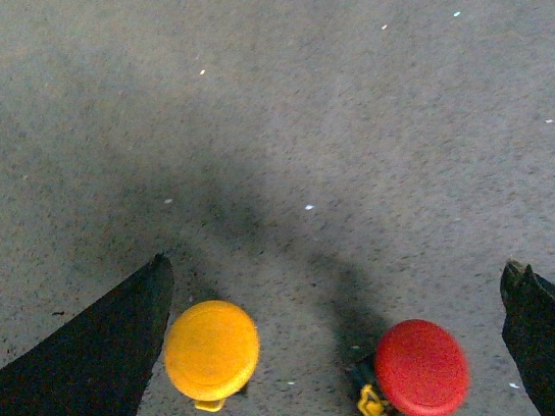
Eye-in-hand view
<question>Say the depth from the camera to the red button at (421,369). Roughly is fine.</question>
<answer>approx. 160 millimetres</answer>
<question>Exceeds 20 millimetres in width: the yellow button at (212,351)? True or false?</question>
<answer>true</answer>
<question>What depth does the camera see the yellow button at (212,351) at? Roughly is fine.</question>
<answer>approx. 157 millimetres</answer>
